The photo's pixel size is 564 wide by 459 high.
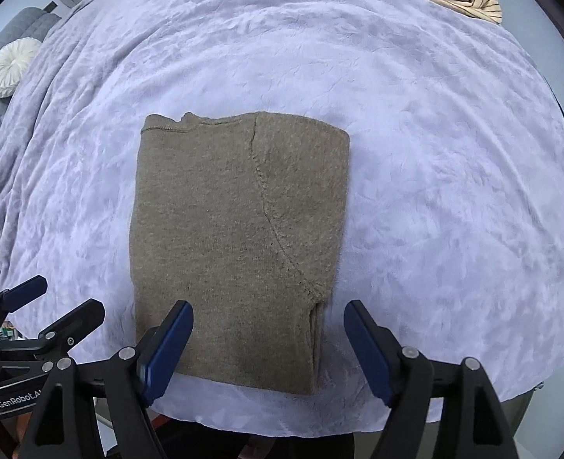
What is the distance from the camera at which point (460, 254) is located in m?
0.20

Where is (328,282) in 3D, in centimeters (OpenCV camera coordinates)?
(3.8, 4.3, 19.1)

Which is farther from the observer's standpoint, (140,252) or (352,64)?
(352,64)

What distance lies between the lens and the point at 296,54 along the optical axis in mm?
283

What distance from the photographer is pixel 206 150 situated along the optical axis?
24.1 centimetres

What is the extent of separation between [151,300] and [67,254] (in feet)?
0.85

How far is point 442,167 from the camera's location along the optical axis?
22.6 cm

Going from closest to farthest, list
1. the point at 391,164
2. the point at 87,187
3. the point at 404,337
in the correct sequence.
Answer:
the point at 404,337, the point at 391,164, the point at 87,187

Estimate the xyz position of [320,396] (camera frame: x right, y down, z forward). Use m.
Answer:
(0.042, 0.168, 0.199)

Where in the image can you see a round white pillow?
(8, 68)

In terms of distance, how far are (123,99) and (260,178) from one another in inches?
13.93

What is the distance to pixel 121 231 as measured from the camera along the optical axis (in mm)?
281

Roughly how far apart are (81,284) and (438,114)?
57.1cm

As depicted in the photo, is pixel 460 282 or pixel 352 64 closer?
pixel 460 282

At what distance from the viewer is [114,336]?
0.25 metres

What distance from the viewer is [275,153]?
21.2 centimetres

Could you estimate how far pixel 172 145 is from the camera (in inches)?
9.75

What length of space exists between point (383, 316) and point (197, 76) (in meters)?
0.41
